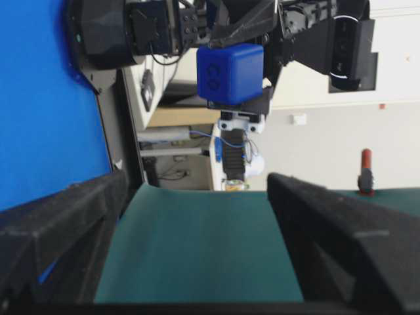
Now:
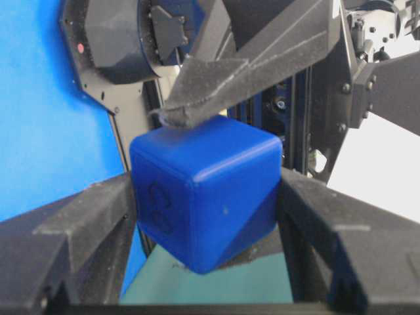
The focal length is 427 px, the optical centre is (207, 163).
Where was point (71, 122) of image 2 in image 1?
[70, 95]
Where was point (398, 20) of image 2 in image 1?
[307, 20]
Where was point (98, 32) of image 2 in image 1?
[91, 27]
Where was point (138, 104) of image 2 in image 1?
[111, 90]
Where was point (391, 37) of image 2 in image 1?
[302, 29]
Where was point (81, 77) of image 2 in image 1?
[78, 60]
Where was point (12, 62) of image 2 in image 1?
[35, 43]
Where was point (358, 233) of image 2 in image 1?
on the gripper
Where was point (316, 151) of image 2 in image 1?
[266, 78]
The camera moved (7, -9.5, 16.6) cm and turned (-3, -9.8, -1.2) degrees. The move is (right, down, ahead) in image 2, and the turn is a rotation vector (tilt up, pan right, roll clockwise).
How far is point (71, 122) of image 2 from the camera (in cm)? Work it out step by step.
Same point in image 1: (70, 95)
Lens distortion: small
Corrected for the turn = (70, 95) rotated by (3, 9.8, 1.2) degrees = (148, 73)
Disparity in x = 148 - 71 = 77 px
Pixels from centre = 148 - 207 = -59 px
Depth = (focal length * move right - pixels from centre * move ahead) / disparity = (427 * 7 - (-59) * 16.6) / 77 = (2989 - (-979.4)) / 77 = 3968.4 / 77 = 51.5 cm
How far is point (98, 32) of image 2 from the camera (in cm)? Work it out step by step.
Same point in image 1: (91, 27)
Lens distortion: small
Corrected for the turn = (91, 27) rotated by (3, 9.8, 1.2) degrees = (168, 5)
Disparity in x = 168 - 98 = 70 px
Pixels from centre = 168 - 207 = -39 px
Depth = (focal length * move right - pixels from centre * move ahead) / disparity = (427 * 7 - (-39) * 16.6) / 70 = (2989 - (-647.4)) / 70 = 3636.4 / 70 = 51.9 cm
